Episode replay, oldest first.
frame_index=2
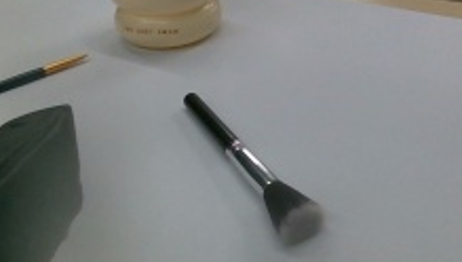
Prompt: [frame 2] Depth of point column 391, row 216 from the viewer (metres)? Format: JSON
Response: {"estimate_m": 0.231}

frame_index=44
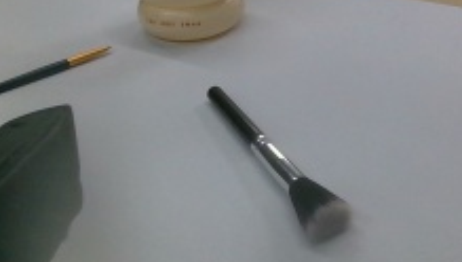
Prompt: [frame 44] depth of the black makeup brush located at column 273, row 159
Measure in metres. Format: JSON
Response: {"estimate_m": 0.255}

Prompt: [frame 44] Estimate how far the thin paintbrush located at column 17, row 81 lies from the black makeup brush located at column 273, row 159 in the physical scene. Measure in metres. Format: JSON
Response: {"estimate_m": 0.237}

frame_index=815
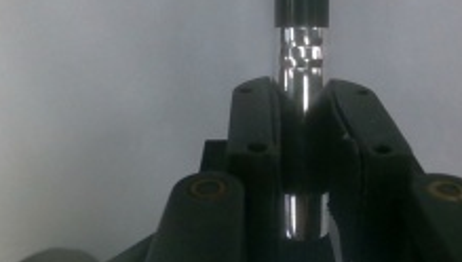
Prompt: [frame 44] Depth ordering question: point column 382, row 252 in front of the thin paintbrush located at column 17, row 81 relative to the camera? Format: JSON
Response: {"estimate": true}

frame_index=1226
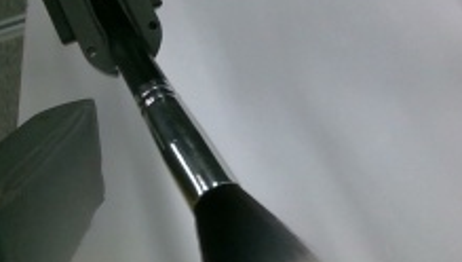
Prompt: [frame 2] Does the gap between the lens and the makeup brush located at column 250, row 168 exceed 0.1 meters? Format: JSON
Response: {"estimate": true}

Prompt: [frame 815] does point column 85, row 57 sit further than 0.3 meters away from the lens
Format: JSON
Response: {"estimate": false}

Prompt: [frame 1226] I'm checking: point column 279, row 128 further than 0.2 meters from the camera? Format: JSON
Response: {"estimate": true}

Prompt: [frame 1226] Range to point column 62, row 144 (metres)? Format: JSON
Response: {"estimate_m": 0.081}

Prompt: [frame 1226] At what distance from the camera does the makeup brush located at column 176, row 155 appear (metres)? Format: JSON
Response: {"estimate_m": 0.119}

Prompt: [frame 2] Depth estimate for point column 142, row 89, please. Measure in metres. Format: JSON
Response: {"estimate_m": 0.360}

